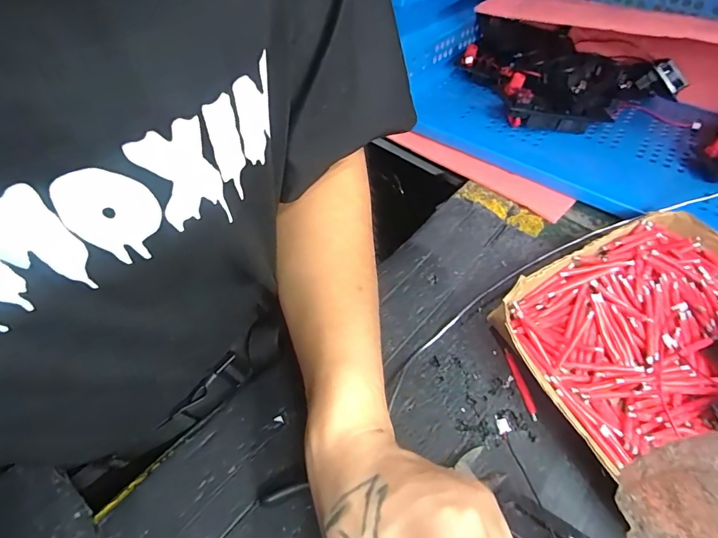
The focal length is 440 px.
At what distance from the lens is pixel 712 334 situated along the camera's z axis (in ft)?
1.08

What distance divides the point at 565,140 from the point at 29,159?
0.52 m

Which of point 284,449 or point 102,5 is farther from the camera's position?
point 284,449

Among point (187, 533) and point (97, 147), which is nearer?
point (97, 147)

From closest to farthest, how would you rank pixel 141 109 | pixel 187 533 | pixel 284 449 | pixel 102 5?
pixel 102 5, pixel 141 109, pixel 187 533, pixel 284 449

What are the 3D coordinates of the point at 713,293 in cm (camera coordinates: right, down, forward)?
(28.8, 2.0, 36.1)

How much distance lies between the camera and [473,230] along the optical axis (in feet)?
1.44

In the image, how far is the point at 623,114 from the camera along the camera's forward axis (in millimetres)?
577

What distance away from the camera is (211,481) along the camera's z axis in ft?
0.95

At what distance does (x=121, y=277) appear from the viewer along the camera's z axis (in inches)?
8.25

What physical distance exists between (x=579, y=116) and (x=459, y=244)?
0.23m

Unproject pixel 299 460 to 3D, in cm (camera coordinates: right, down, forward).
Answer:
(-4.0, 12.9, 30.0)

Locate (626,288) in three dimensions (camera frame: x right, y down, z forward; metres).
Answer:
(0.214, 0.016, 0.355)

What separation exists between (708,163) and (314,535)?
0.53m

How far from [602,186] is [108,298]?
1.533 ft

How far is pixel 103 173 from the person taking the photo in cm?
16.7

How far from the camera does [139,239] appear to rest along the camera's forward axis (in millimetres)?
196

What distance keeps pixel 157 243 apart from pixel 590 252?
344mm

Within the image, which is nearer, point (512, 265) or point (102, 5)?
point (102, 5)

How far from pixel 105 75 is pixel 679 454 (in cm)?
29.2

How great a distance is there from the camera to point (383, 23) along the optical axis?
298 mm

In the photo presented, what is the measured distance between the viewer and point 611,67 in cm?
54.8

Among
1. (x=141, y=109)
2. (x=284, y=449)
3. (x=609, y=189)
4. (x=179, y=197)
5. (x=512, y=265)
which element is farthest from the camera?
(x=609, y=189)
